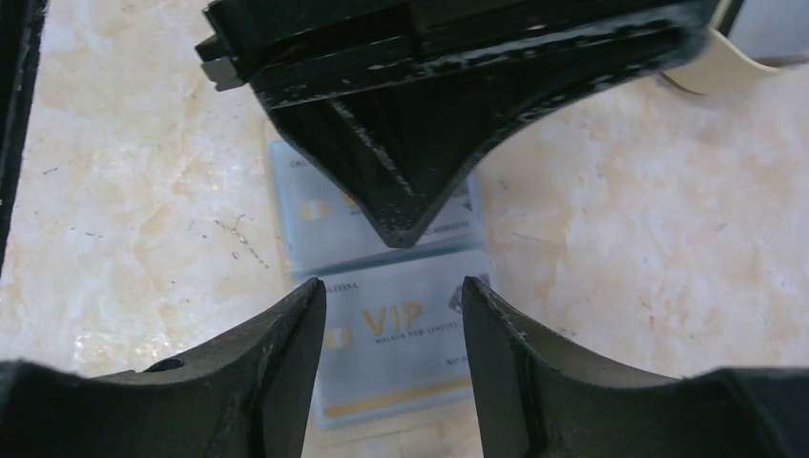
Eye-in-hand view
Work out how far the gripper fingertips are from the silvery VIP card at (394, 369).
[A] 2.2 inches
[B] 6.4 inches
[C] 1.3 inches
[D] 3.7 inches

[A]

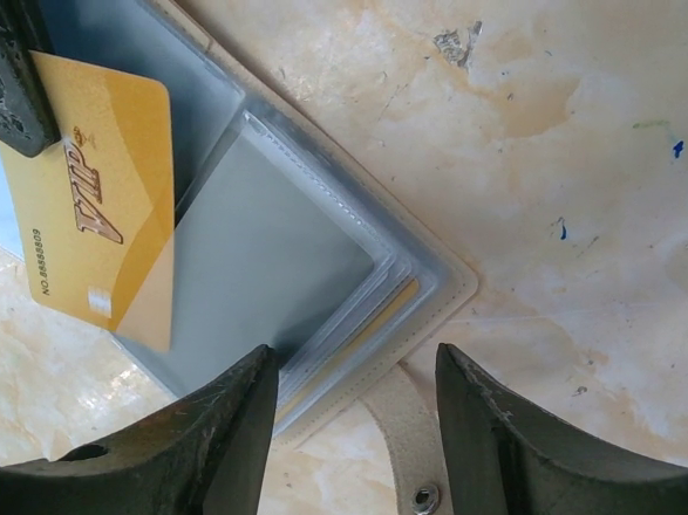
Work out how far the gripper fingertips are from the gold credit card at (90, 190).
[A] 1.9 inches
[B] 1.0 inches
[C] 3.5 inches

[C]

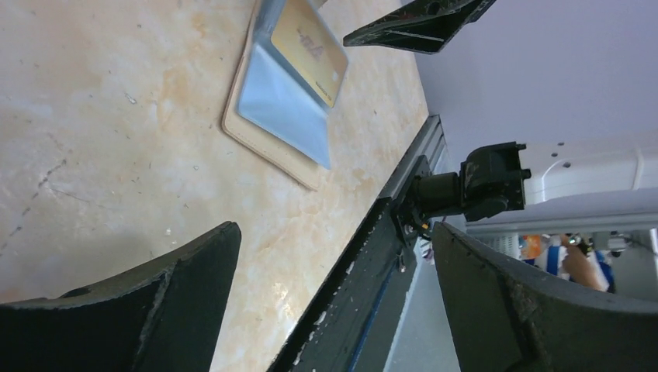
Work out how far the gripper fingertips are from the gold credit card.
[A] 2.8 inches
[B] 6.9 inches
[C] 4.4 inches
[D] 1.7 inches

[B]

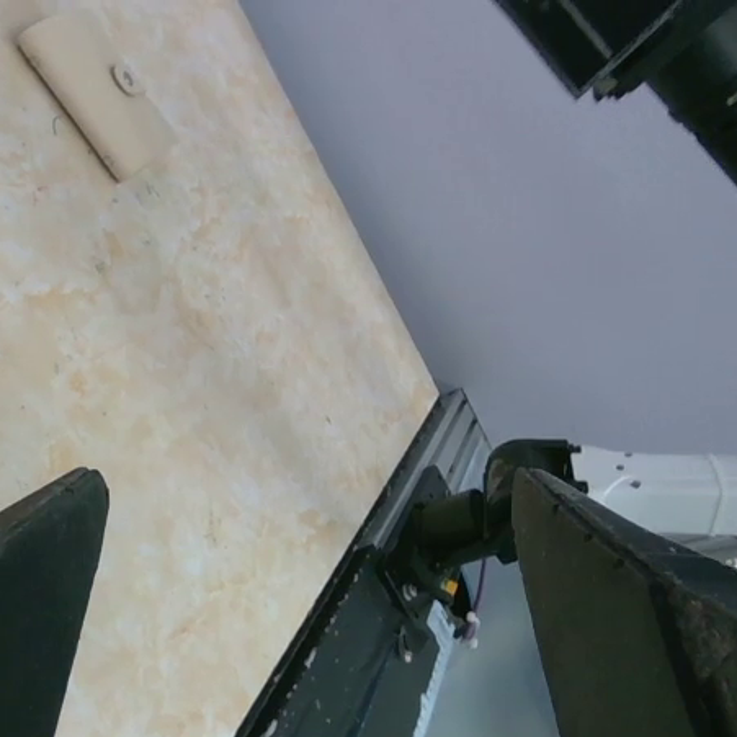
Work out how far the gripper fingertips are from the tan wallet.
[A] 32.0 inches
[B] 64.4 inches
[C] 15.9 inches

[C]

